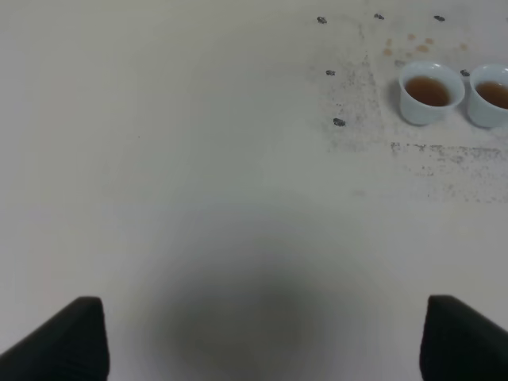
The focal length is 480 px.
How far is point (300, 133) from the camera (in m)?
0.456
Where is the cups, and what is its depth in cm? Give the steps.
Location: (429, 90)
Edges: (401, 93), (465, 91)
Span in pixels = sqrt((465 - 401)^2 + (93 - 91)^2) = 64 px
Physical span ≈ 6.2 cm
Distance = focal length * physical span / span in pixels = 480 * 6.2 / 64 = 46.5 cm
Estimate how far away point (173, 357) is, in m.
0.329
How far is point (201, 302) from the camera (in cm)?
35.2
